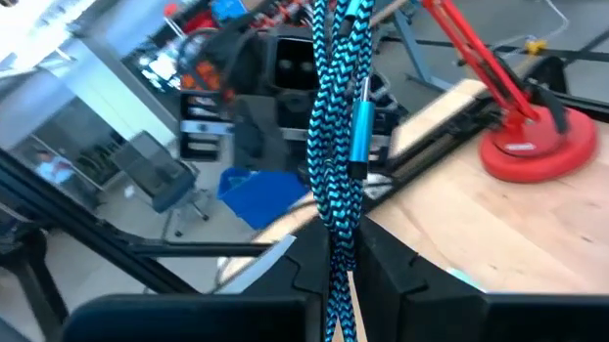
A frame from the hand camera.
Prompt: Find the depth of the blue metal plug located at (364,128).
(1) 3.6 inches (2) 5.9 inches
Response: 1

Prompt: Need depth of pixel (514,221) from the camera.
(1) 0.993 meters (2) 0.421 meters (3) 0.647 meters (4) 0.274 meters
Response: 2

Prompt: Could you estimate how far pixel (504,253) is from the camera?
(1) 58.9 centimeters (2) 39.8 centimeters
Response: 2

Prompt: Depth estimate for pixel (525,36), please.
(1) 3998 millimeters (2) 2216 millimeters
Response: 2

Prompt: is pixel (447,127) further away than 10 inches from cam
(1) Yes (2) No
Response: 1

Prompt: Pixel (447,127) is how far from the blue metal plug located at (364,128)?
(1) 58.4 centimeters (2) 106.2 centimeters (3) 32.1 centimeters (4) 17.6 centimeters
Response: 1

